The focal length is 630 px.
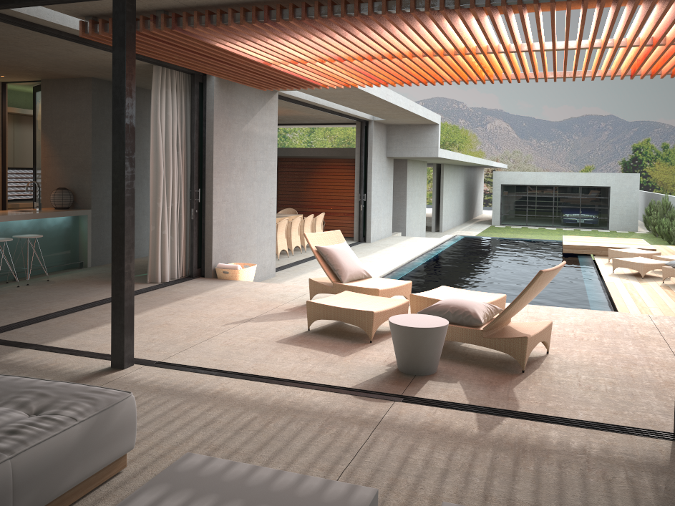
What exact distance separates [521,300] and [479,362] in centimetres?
64

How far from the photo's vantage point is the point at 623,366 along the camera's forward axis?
5.36 meters

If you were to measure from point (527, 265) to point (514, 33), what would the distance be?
857 centimetres

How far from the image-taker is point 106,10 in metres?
5.45

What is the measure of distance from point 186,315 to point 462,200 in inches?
1089

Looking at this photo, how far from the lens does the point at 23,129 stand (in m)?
11.2

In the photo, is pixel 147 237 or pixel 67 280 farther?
pixel 147 237

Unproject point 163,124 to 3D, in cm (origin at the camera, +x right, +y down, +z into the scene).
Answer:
(-237, -175, 845)

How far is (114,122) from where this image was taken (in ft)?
15.5

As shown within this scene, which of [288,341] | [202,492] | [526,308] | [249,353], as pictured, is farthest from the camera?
[526,308]

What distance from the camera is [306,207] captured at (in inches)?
878

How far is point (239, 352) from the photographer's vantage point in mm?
5513

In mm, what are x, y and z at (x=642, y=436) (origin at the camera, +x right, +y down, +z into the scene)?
(1806, 1083, 3889)

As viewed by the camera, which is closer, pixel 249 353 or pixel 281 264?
pixel 249 353

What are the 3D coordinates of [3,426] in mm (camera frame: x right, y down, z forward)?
(-1462, 754, 2822)

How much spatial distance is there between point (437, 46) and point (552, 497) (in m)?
4.44

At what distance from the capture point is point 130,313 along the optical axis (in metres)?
4.93

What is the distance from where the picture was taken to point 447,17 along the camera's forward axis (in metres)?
4.79

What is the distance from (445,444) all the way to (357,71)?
4.94 m

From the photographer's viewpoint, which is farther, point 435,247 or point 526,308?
point 435,247

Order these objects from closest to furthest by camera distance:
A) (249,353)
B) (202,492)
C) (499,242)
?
1. (202,492)
2. (249,353)
3. (499,242)

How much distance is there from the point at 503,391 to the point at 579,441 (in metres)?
0.91

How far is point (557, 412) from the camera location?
169 inches
